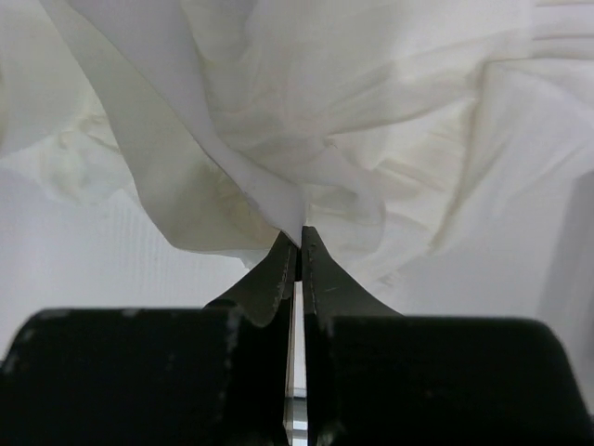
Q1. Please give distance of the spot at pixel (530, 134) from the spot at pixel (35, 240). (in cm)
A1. 36.0 cm

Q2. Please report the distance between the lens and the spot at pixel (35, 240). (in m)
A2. 0.273 m

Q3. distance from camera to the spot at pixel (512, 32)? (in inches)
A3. 8.5 in

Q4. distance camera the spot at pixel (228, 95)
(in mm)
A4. 222 mm

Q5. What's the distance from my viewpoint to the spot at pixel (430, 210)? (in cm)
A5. 24.3 cm

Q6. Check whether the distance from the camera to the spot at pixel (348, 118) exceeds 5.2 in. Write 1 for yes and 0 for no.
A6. 1

